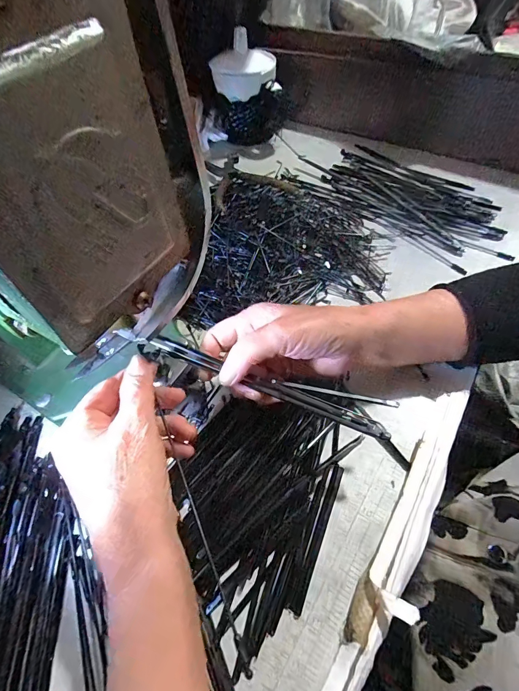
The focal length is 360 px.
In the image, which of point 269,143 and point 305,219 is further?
point 269,143

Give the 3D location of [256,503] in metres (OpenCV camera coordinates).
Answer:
(-0.003, 0.118, 0.268)

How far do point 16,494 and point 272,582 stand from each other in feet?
0.669

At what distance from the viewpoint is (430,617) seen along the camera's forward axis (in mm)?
249

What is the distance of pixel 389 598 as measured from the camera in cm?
21.8

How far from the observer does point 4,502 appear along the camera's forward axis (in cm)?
27.5

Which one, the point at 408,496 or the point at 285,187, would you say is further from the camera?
the point at 285,187

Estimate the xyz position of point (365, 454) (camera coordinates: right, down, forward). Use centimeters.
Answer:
(8.3, 8.6, 28.4)

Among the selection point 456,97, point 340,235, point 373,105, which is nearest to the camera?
point 340,235

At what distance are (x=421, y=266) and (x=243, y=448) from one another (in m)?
0.276

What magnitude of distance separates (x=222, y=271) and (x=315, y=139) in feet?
1.033

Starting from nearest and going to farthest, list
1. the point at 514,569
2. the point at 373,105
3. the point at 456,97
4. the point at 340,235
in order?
the point at 514,569
the point at 340,235
the point at 456,97
the point at 373,105

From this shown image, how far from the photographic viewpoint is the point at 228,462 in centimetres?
28.8

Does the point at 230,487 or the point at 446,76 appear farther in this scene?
the point at 446,76

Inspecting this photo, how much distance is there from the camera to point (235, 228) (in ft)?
1.361

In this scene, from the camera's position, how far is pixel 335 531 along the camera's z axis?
0.256m

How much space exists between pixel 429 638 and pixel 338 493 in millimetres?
105

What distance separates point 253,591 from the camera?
24.0cm

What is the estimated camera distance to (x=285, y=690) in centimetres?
21.3

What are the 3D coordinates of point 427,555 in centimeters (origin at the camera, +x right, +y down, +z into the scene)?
(12.6, 15.7, 26.9)

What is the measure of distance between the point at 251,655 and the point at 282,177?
20.12 inches

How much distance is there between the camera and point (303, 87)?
577 millimetres

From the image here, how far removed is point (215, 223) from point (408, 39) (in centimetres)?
33.6
